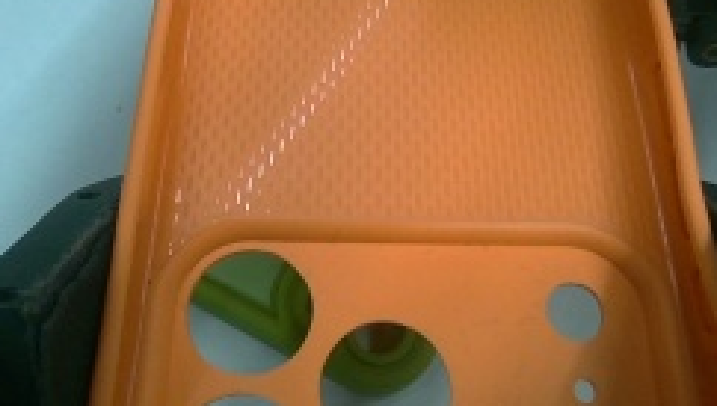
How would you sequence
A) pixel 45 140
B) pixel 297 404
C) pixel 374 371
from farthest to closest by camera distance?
pixel 45 140, pixel 374 371, pixel 297 404

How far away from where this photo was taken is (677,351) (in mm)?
74

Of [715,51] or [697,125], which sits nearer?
[715,51]

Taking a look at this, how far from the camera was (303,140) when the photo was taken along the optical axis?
0.083 m

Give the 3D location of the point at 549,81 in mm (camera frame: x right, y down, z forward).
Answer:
(26, -17, 87)

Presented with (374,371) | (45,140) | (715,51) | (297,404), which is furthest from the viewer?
(45,140)

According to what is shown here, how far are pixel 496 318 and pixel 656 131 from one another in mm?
33

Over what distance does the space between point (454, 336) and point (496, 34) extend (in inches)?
1.69

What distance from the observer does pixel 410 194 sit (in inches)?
3.14

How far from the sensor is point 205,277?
6.06 inches

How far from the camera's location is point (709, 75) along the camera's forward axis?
0.657ft

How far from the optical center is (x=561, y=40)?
0.090m

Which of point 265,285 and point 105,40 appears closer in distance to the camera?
point 265,285

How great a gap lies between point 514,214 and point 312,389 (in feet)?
0.104

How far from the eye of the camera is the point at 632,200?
0.266 feet

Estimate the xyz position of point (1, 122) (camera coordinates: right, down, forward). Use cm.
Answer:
(-10.0, -2.3, 17.6)

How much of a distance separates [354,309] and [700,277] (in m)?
0.040

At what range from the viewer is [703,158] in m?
0.190

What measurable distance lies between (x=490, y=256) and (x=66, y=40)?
0.160 m

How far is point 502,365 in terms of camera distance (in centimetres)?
7.3

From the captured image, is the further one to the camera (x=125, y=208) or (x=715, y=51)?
(x=715, y=51)

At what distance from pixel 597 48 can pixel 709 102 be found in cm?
13.0

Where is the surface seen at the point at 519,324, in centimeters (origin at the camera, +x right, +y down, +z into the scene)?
(1.8, 1.4, 7.5)
